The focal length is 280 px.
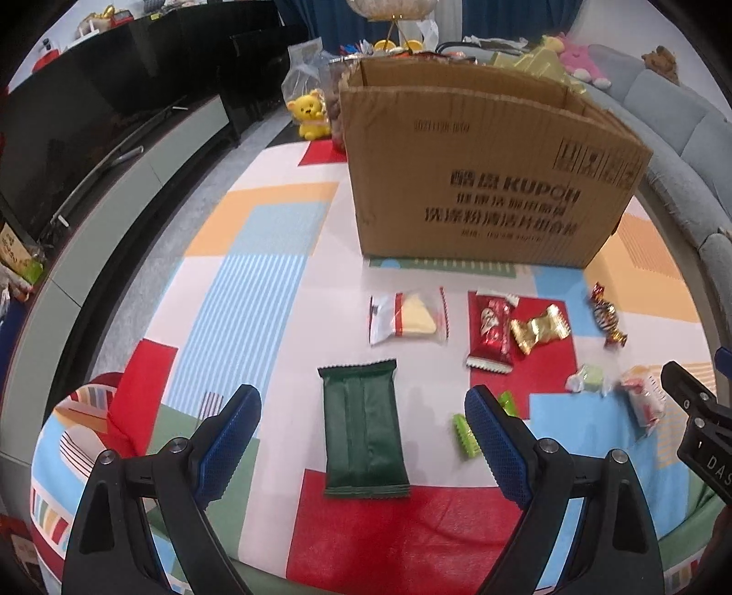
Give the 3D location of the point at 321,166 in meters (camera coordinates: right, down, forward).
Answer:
(-0.058, -0.201, 0.354)

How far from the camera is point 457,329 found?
20.8 centimetres

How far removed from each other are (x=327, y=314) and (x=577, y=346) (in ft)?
0.70

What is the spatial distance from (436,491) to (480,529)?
44 mm

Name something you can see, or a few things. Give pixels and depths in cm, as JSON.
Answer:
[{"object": "gold wrapper", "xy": [539, 328], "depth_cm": 18.5}, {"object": "red wrapper", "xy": [491, 332], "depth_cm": 18.2}, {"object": "colourful patchwork mat", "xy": [256, 275], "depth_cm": 25.9}, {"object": "yellow wedge", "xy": [406, 317], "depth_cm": 20.4}, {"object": "dark green packet", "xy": [364, 435], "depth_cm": 16.5}, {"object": "open cardboard box", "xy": [480, 174], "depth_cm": 15.8}]

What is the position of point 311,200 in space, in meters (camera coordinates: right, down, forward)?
(-0.061, -0.131, 0.311)

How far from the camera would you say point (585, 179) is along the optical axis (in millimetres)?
136

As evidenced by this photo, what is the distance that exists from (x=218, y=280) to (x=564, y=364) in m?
0.33

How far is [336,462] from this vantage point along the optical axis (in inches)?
6.25

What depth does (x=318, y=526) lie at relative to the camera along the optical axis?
0.14 meters

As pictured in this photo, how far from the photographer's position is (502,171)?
152 mm

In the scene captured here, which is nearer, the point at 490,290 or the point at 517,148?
the point at 517,148

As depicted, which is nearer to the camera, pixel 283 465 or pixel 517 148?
pixel 517 148

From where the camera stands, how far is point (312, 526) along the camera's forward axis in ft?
0.47

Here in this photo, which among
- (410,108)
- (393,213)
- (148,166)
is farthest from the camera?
(148,166)

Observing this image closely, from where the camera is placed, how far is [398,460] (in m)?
0.16

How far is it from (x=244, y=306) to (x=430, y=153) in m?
0.20

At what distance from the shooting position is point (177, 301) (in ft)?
0.84
